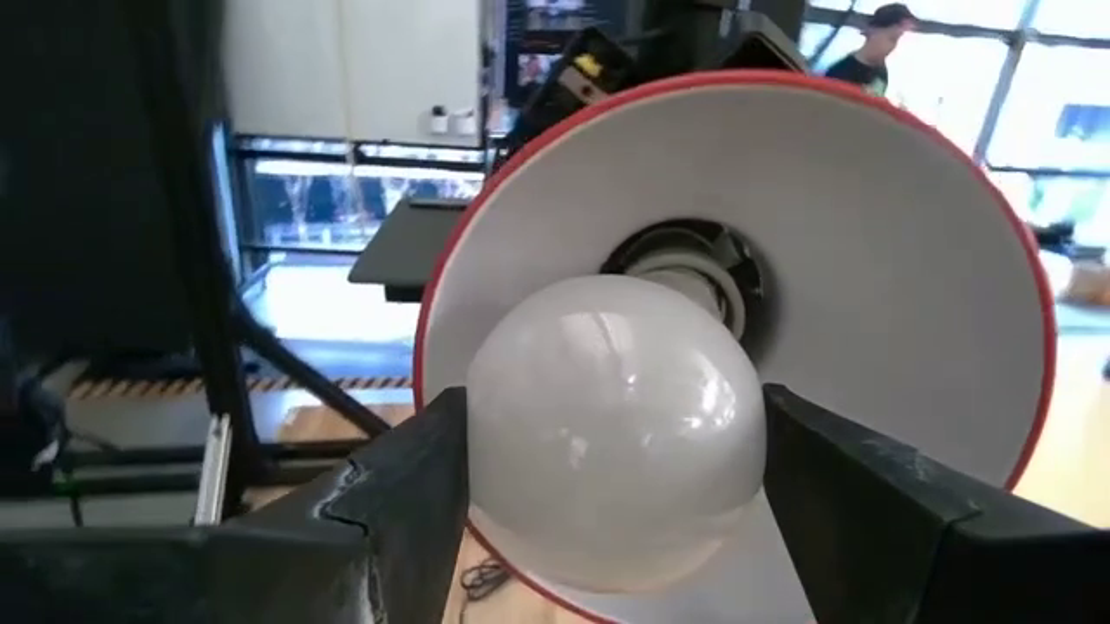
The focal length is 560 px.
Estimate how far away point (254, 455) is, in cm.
68.9
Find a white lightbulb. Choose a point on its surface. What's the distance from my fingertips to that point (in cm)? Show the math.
Where the fingertips would meet: at (620, 409), depth ≈ 10.9 cm
White lightbulb: at (618, 427), depth ≈ 9.3 cm
Ahead = object depth - fingertip depth = 9.3 - 10.9 = -1.6 cm
Right of the fingertips ≈ -0.2 cm
Down from the fingertips ≈ 0.0 cm
Total distance = √(ahead² + right² + down²) = √((-1.6)² + (-0.2)² + 0.0²) = 1.6 cm
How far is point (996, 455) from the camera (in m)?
0.122
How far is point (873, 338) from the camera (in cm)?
14.1
